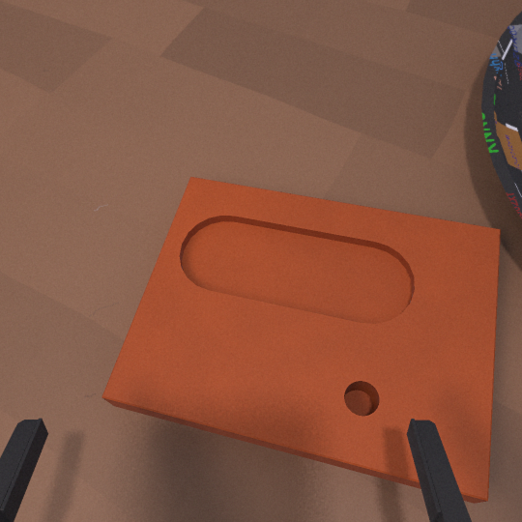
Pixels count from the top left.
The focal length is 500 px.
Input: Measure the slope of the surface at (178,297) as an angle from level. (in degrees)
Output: 0 degrees
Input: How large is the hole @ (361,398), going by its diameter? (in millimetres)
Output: 11 millimetres
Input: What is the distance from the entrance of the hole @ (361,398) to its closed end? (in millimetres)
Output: 12 millimetres
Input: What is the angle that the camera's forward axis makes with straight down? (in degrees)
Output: 29 degrees
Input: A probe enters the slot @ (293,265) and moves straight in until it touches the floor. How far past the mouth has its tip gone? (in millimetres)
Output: 4 millimetres
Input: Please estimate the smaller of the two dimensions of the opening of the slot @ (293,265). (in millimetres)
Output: 33 millimetres
